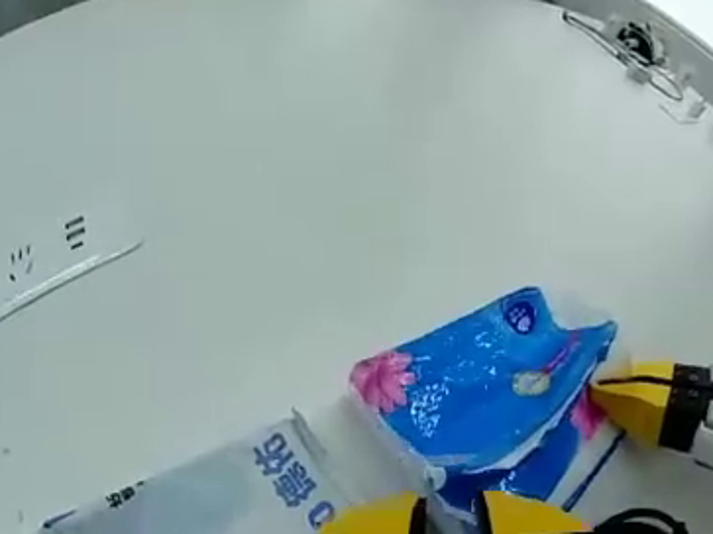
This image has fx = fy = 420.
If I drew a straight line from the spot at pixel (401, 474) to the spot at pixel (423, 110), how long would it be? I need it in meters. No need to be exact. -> Roughly 0.30 m.
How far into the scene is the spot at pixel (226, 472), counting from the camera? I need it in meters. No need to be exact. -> It's about 0.14 m away.
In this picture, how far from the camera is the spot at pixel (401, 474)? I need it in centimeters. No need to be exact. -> Approximately 16 cm.
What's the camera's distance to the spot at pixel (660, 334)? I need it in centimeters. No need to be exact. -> Depth: 24 cm.
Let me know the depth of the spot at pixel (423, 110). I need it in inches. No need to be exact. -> About 14 in from the camera.
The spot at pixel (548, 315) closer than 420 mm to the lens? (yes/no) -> yes
